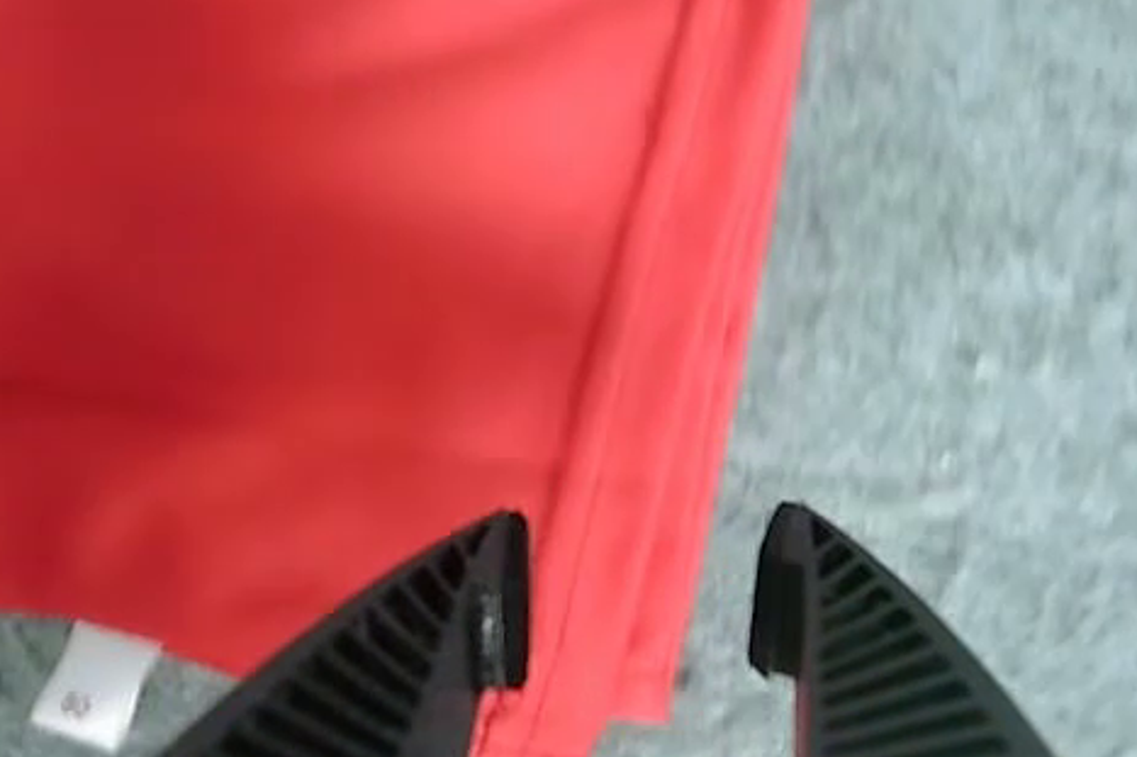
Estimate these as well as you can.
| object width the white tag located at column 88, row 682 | 1.5cm |
